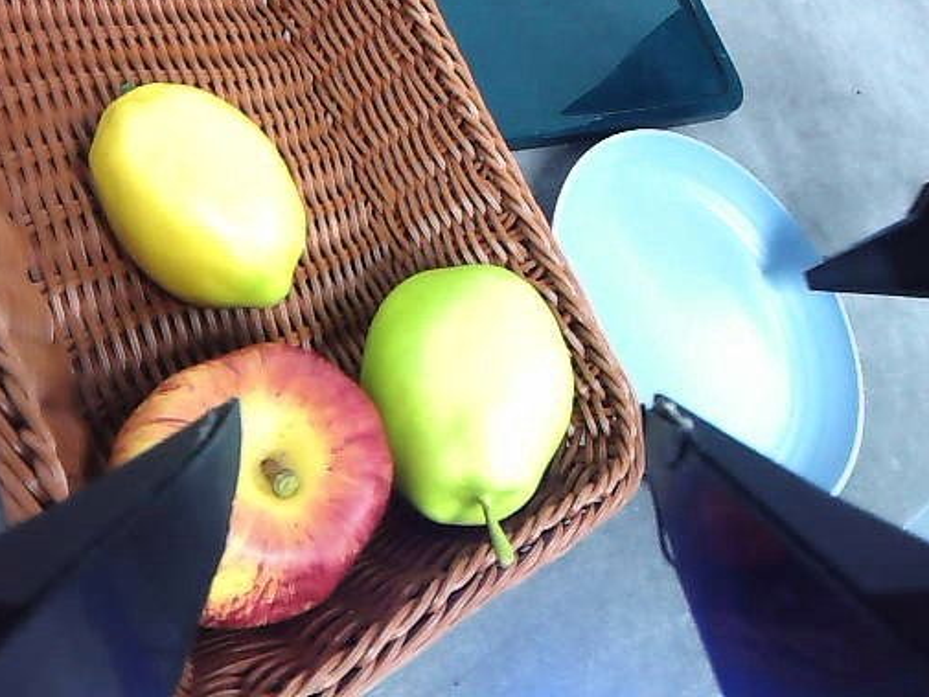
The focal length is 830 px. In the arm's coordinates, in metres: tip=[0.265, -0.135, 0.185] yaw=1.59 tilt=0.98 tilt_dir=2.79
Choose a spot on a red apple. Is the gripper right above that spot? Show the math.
Red apple: at (276, 475)
Where the gripper would land: (184, 608)
Gap right in the image: about 0.003 m
Gap up in the image: about 0.023 m
Image right, in the arm's axes = (cos(yaw), sin(yaw)) = (cos(1.59), sin(1.59)) = (-0.019, 1.000)
Image up, in the arm's axes = (-sin(yaw), cos(yaw)) = (-1.000, -0.019)
Move = gap right * image right + gap up * image up = 0.003 * (-0.019, 1.000) + 0.023 * (-1.000, -0.019) = (-0.023, 0.003) m
Target = tip + move = (0.265, -0.135) + (-0.023, 0.003) = (0.242, -0.132) m
Distance to move = sqrt((-0.023)^2 + 0.003^2) = 0.023 m
Lined up (within 0.02 m)? 0.023 >= 0.02, so no
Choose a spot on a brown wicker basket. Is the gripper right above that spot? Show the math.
Brown wicker basket: at (396, 148)
Where the gripper would land: (184, 608)
Gap right in the image: about 0.050 m
Gap up in the image: about 0.170 m
Image right, in the arm's axes = (cos(yaw), sin(yaw)) = (cos(1.59), sin(1.59)) = (-0.019, 1.000)
Image up, in the arm's axes = (-sin(yaw), cos(yaw)) = (-1.000, -0.019)
Move = gap right * image right + gap up * image up = 0.050 * (-0.019, 1.000) + 0.170 * (-1.000, -0.019) = (-0.171, 0.047) m
Target = tip + move = (0.265, -0.135) + (-0.171, 0.047) = (0.094, -0.088) m
Distance to move = sqrt((-0.171)^2 + 0.047^2) = 0.177 m
Lined up (within 0.02 m)? 0.177 >= 0.02, so no
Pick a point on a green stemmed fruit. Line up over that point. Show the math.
Green stemmed fruit: at (471, 385)
Where the gripper would land: (184, 608)
Gap right in the image: about 0.058 m
Gap up in the image: about 0.055 m
Image right, in the arm's axes = (cos(yaw), sin(yaw)) = (cos(1.59), sin(1.59)) = (-0.019, 1.000)
Image up, in the arm's axes = (-sin(yaw), cos(yaw)) = (-1.000, -0.019)
Move = gap right * image right + gap up * image up = 0.058 * (-0.019, 1.000) + 0.055 * (-1.000, -0.019) = (-0.056, 0.057) m
Target = tip + move = (0.265, -0.135) + (-0.056, 0.057) = (0.209, -0.078) m
Distance to move = sqrt((-0.056)^2 + 0.057^2) = 0.080 m
Lined up before the move (within 0.02 m)? 0.080 >= 0.02, so no
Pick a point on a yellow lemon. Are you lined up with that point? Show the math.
Yellow lemon: at (199, 192)
Where the gripper would land: (184, 608)
Gap right in the image: about -0.025 m
Gap up in the image: about 0.107 m
Image right, in the arm's axes = (cos(yaw), sin(yaw)) = (cos(1.59), sin(1.59)) = (-0.019, 1.000)
Image up, in the arm's axes = (-sin(yaw), cos(yaw)) = (-1.000, -0.019)
Move = gap right * image right + gap up * image up = -0.025 * (-0.019, 1.000) + 0.107 * (-1.000, -0.019) = (-0.107, -0.027) m
Target = tip + move = (0.265, -0.135) + (-0.107, -0.027) = (0.158, -0.162) m
Distance to move = sqrt((-0.107)^2 + (-0.027)^2) = 0.110 m
Lined up (within 0.02 m)? 0.110 >= 0.02, so no
